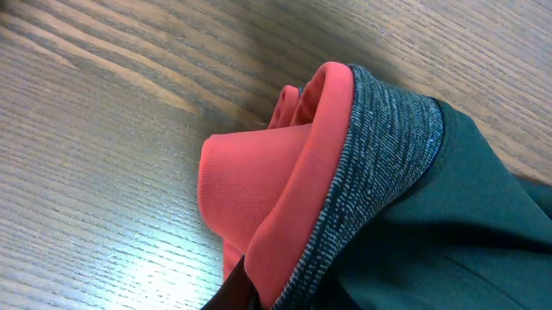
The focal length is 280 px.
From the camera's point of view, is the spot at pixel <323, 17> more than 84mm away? Yes.
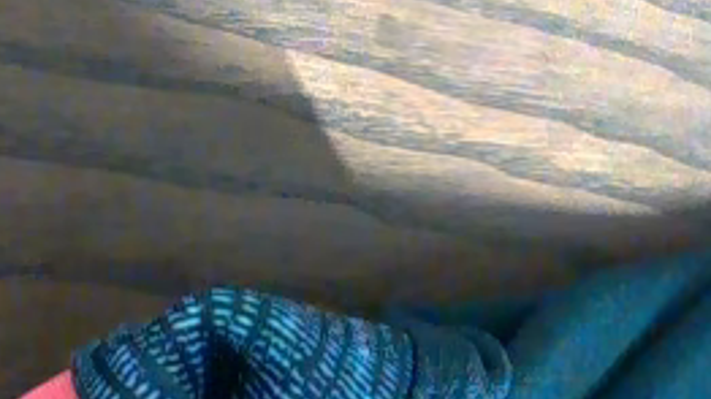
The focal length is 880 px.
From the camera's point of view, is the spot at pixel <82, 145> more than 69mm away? Yes.
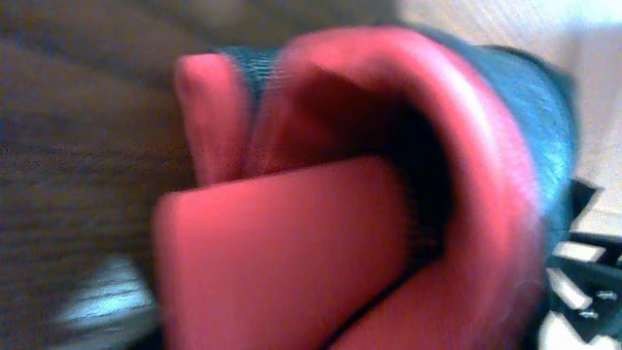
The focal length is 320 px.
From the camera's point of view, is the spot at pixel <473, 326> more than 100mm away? No.
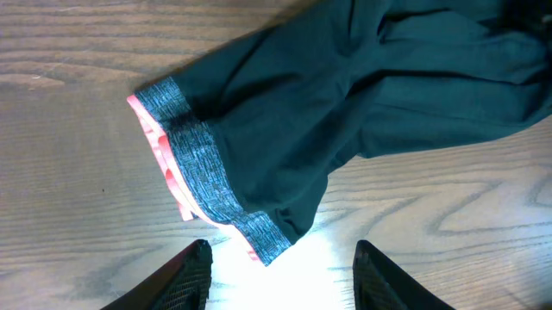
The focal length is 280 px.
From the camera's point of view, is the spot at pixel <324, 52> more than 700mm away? No.
